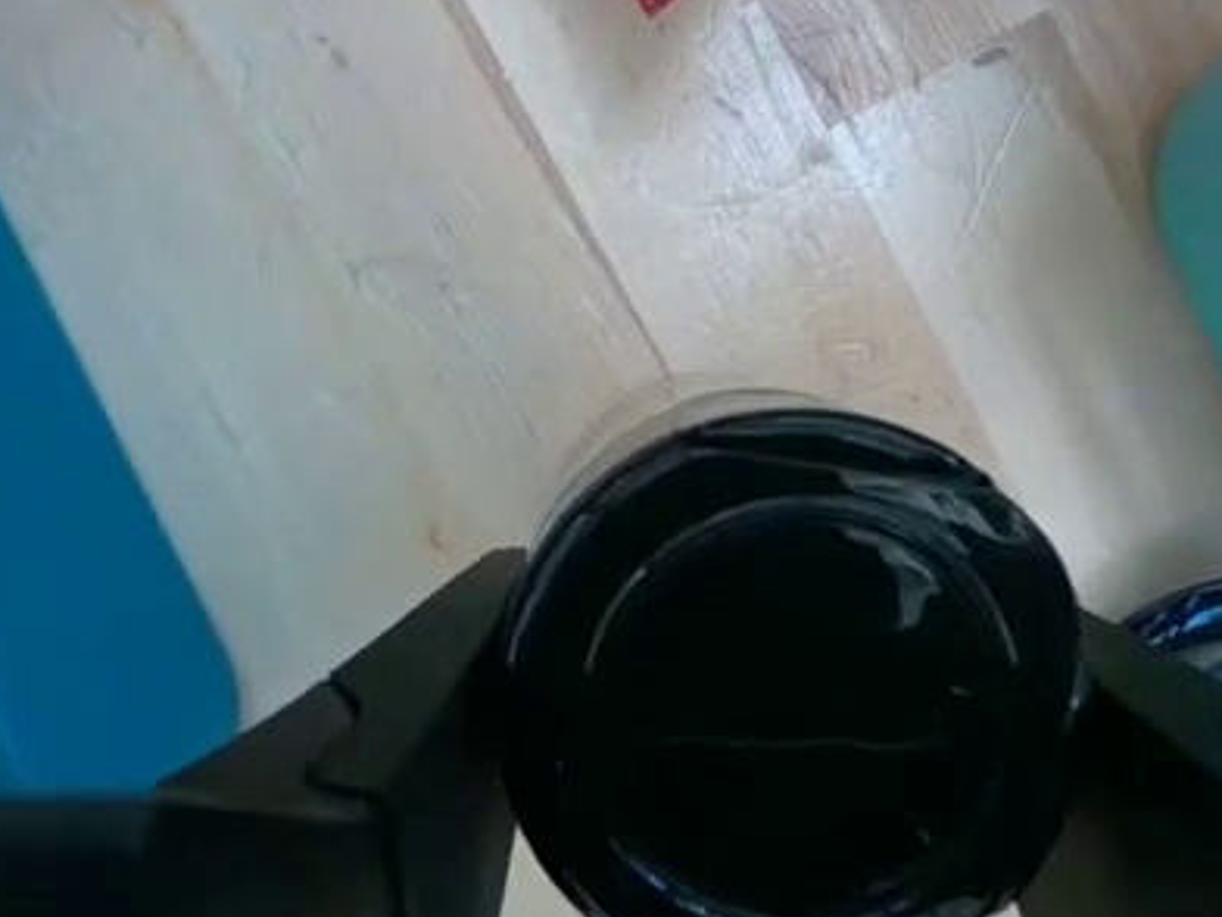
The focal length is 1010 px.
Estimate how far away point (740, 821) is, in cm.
7.3
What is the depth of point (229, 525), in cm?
17.4
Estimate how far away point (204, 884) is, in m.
0.040
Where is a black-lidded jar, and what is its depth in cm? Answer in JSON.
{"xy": [790, 644], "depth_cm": 7.2}
